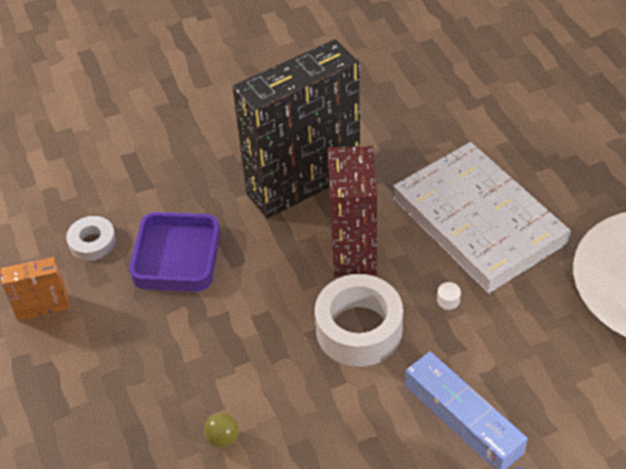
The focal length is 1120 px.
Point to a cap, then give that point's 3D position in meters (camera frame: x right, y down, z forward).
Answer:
(449, 296), at (0.184, 0.083, 1.515)

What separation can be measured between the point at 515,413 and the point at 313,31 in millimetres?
792

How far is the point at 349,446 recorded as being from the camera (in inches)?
55.17

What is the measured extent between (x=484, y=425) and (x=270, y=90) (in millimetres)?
518

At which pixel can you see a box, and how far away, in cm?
(353,210), 145.8 cm

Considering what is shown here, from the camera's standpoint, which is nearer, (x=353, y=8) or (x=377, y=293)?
(x=377, y=293)

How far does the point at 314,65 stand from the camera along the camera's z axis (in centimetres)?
151.8

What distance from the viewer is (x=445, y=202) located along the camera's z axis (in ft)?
5.277

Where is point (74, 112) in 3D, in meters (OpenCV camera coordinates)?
(-0.385, -0.198, 1.802)

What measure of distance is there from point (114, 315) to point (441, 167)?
520mm

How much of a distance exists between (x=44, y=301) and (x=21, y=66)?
527mm

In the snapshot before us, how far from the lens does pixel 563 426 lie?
55.33 inches

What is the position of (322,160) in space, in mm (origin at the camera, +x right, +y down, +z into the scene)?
(13, -108, 1619)

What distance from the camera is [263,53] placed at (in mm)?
1872

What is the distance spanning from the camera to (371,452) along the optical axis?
139.4 cm

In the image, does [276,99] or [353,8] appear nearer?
[276,99]

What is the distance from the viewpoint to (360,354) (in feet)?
4.763

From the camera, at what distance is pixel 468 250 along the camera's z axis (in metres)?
1.551
